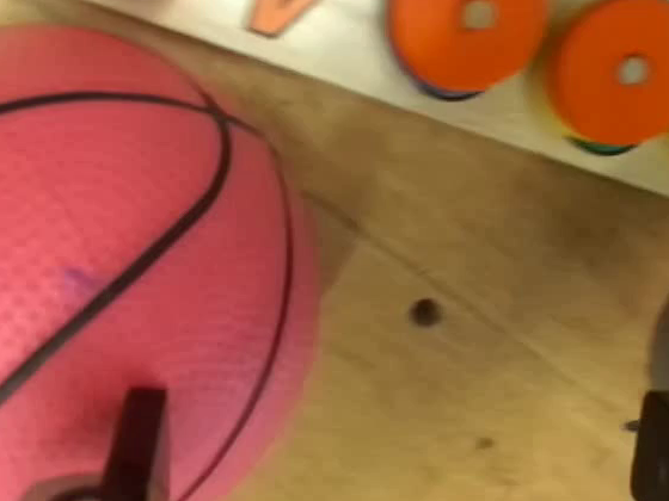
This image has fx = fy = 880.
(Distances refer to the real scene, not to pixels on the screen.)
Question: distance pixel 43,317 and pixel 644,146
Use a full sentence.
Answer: Pixel 43,317 and pixel 644,146 sit about 0.173 m from each other.

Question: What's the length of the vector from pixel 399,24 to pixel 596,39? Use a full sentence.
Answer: The vector from pixel 399,24 to pixel 596,39 has a length of 0.047 m.

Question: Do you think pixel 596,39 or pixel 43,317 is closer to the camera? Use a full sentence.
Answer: Of pixel 43,317 and pixel 596,39, the one nearer the lens is pixel 43,317.

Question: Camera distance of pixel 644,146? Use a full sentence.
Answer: From the viewpoint of this photo, pixel 644,146 is 0.251 m away.

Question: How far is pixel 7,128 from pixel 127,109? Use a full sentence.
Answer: In the real scene, pixel 7,128 and pixel 127,109 are separated by 0.023 m, point to point.

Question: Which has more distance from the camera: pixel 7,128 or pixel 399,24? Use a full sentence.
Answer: In this photo, of pixel 399,24 and pixel 7,128, the more distant one is pixel 399,24.

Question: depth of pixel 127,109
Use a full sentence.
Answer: The camera depth at pixel 127,109 is 0.168 m.

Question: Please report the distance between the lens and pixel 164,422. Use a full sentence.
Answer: Relative to the camera, pixel 164,422 sits at a depth of 0.139 m.

